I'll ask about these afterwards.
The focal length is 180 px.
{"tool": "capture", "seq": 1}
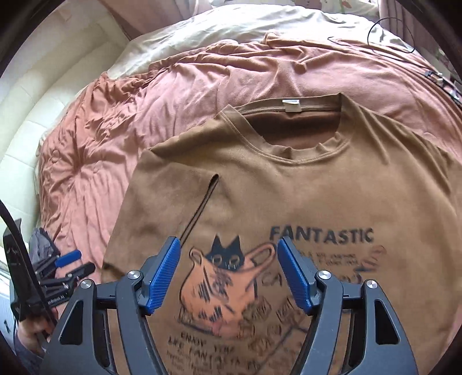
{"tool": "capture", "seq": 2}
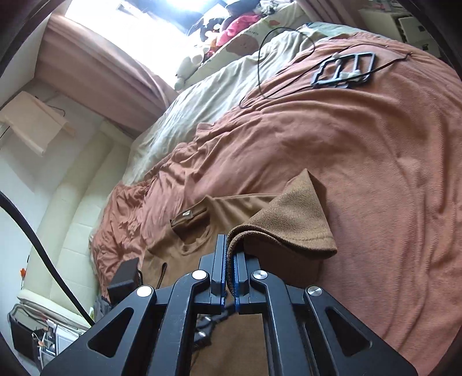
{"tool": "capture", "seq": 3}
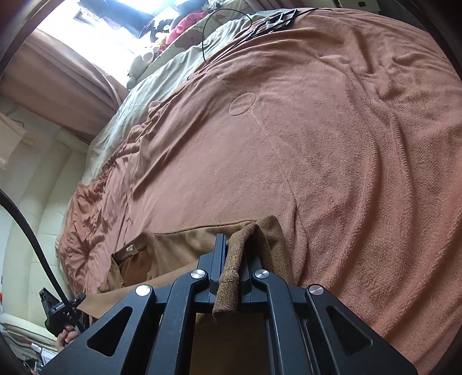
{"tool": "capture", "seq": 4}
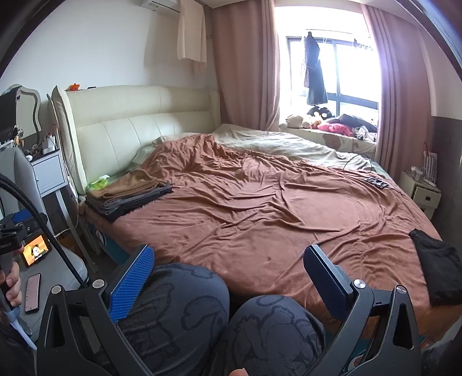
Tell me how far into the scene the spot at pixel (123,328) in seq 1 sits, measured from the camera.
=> 2.0 in.
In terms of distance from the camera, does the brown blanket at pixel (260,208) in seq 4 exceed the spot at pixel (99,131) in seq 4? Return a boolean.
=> False
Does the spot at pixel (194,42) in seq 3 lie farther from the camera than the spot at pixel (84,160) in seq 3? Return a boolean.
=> False
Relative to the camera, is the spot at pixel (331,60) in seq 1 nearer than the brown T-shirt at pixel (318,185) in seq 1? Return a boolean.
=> False
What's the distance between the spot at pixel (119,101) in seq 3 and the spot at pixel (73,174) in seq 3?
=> 26.1 in.
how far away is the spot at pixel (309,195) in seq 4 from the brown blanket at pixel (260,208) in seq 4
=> 9.6 in.
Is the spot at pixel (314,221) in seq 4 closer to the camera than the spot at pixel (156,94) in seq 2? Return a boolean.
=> True
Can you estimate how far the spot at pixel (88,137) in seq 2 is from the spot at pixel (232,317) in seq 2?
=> 74.0 in.
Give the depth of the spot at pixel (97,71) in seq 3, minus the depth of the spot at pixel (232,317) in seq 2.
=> 24.8 in.
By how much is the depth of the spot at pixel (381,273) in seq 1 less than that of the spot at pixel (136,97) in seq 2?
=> 41.1 in.
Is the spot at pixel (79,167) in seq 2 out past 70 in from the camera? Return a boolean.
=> False
